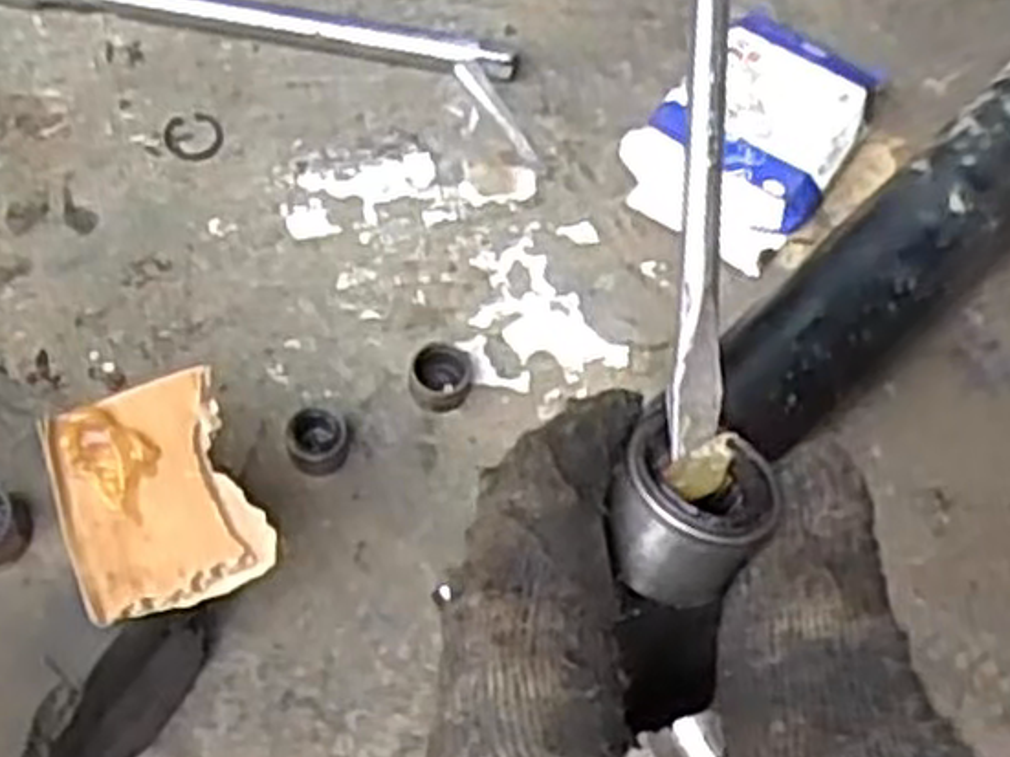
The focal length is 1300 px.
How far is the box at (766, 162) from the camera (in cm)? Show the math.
Endpoints: (792, 31), (673, 232)
True size: about 10.2 cm
Apparent size = sqrt((792 - 673)^2 + (232 - 31)^2) = 234 px
Depth = focal length * true size / apparent size = 1300 * 10.2 / 234 = 56.7 cm
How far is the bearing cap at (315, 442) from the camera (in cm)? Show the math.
Endpoints: (318, 406), (318, 477)
True size: about 2.9 cm
Apparent size = 477 - 406 = 71 px
Depth = focal length * true size / apparent size = 1300 * 2.9 / 71 = 53.1 cm
